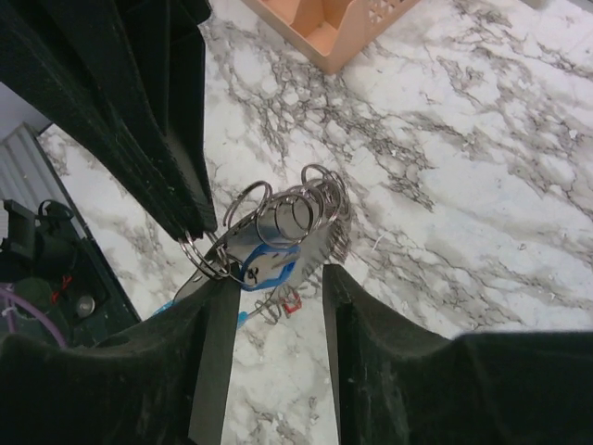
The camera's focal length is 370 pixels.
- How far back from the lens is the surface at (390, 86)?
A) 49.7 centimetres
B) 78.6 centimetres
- A)
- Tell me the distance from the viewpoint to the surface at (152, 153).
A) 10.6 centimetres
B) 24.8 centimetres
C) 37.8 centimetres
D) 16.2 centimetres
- A)
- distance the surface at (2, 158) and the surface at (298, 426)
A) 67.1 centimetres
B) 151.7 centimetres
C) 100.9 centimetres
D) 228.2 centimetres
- A)
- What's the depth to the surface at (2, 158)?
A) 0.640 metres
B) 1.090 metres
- A)
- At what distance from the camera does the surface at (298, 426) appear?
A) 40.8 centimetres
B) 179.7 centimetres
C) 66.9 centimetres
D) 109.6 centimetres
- A)
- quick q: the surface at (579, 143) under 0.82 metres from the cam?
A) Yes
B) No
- A)
